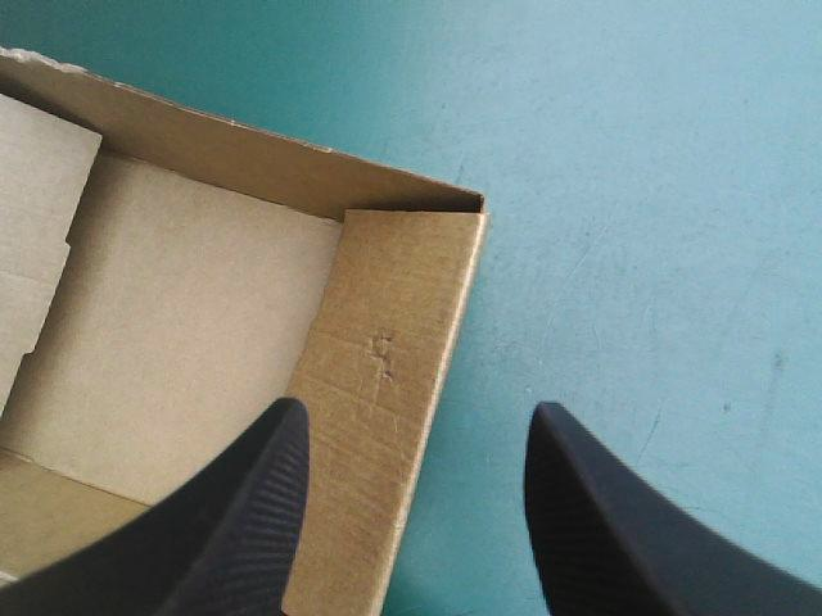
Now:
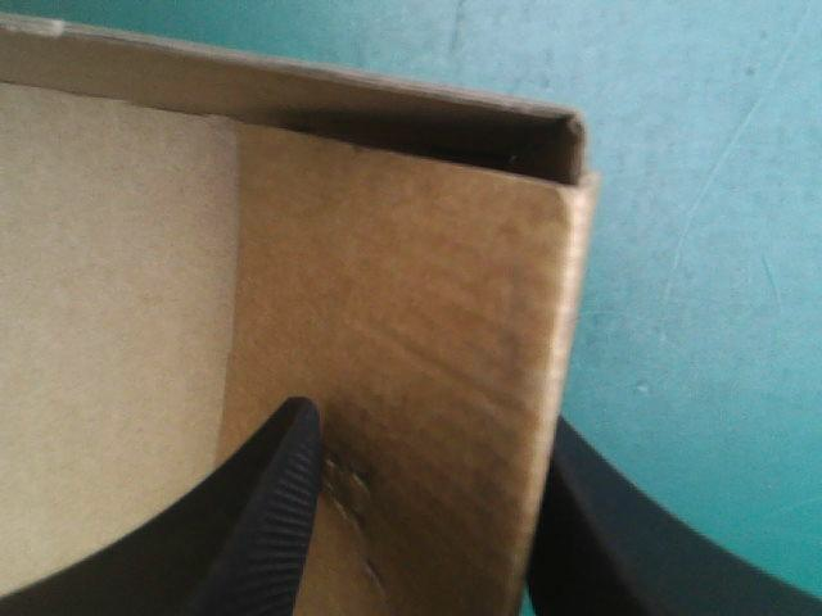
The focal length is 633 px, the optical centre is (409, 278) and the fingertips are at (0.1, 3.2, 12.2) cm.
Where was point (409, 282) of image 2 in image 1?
[422, 255]
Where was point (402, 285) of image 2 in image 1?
[418, 257]
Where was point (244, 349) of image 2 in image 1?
[325, 312]
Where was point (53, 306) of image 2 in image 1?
[218, 304]
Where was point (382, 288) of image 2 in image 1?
[409, 260]
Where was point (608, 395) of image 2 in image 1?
[510, 392]
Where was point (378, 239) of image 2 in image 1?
[412, 242]
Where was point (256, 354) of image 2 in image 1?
[333, 311]
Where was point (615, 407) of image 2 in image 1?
[514, 399]
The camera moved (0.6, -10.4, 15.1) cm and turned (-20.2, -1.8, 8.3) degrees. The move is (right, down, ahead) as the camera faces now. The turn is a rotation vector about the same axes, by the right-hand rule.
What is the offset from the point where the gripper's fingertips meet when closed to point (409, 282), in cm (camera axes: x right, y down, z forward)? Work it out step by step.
Match in image 1: (422, 255)
Lens distortion: small
Without the rotation = (422, 255) rotated by (20.2, 1.8, -8.3) degrees = (423, 16)
Disparity in y = 16 - 282 = -266 px
Pixels from centre = 16 - 278 = -262 px
Depth = (focal length · move down - pixels from centre · move ahead) / disparity = (633 · (-10.4) - (-262) · 15.1) / (-266) = (-6583.2 - (-3956.2)) / (-266) = -2627 / (-266) = 9.9 cm
Right of the camera = (x - centre x) · depth / focal length = (409 - 409) · 9.9 / 633 = 0.0 cm
Down from the camera = (y - centre y) · depth / focal length = (282 - 278) · 9.9 / 633 = 0.1 cm
Offset = (right, down, depth) - fingertips = (0.0, 0.1, 9.9) - (0.1, 3.2, 12.2) = (-0.1, -3.1, -2.3) cm
If I closed now, would that point be between the fingertips? no
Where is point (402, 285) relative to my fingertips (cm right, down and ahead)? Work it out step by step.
Match in image 1: (418, 257)
Lens distortion: small
Without the rotation = (418, 257) rotated by (20.2, 1.8, -8.3) degrees = (419, 19)
Disparity in y = 19 - 285 = -266 px
Pixels from centre = 19 - 278 = -259 px
Depth = (focal length · move down - pixels from centre · move ahead) / disparity = (633 · (-10.4) - (-259) · 15.1) / (-266) = (-6583.2 - (-3910.9)) / (-266) = -2672.3 / (-266) = 10.0 cm
Right of the camera = (x - centre x) · depth / focal length = (402 - 409) · 10.0 / 633 = -0.1 cm
Down from the camera = (y - centre y) · depth / focal length = (285 - 278) · 10.0 / 633 = 0.1 cm
Offset = (right, down, depth) - fingertips = (-0.1, 0.1, 10.0) - (0.1, 3.2, 12.2) = (-0.2, -3.1, -2.2) cm
If I closed now, would that point be between the fingertips? no
